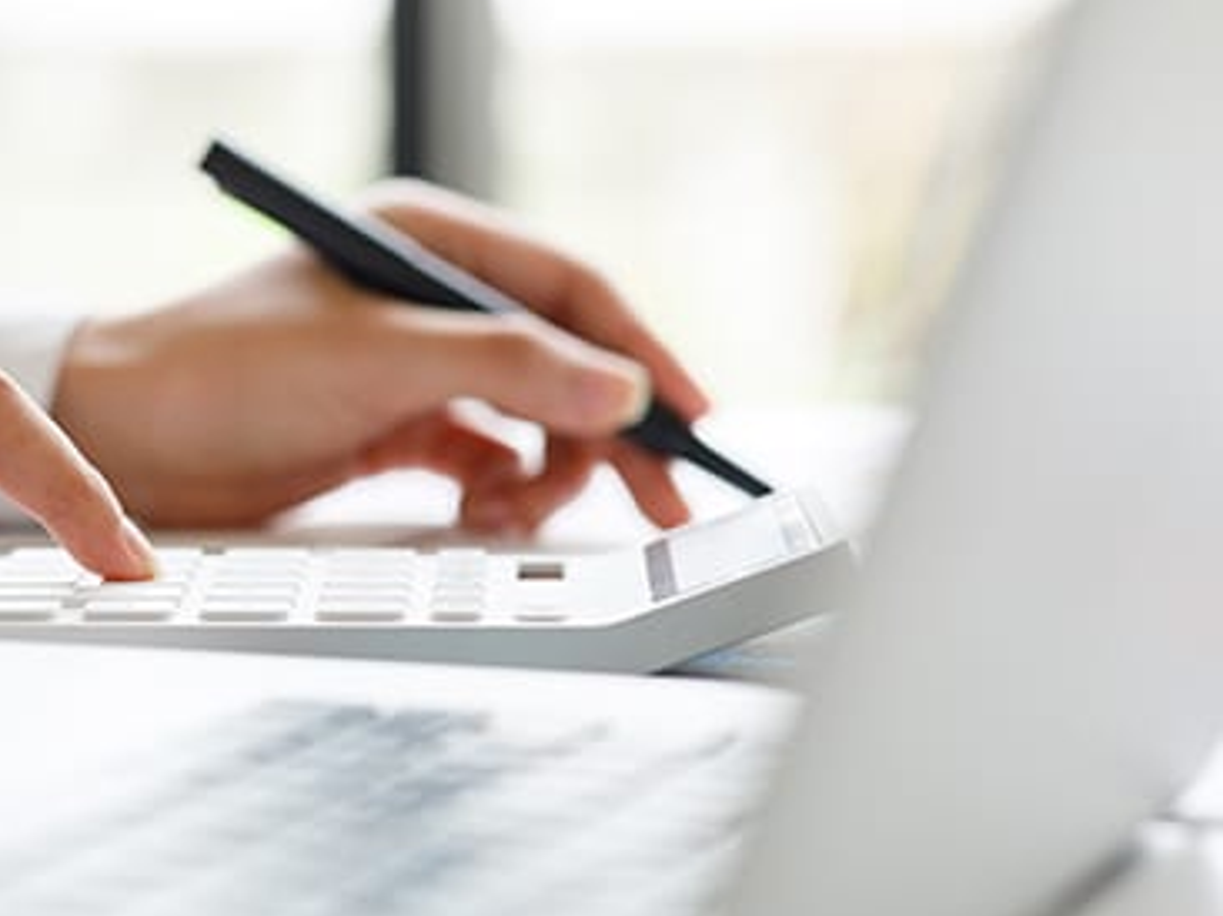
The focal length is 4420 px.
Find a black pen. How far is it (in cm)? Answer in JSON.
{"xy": [432, 285], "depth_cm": 97.9}
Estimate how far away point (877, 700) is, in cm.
49.5
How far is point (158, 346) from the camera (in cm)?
99.5
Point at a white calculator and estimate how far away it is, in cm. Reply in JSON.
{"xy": [442, 600], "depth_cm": 76.8}
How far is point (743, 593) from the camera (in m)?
0.747
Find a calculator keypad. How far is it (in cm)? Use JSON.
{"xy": [279, 586], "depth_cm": 78.0}
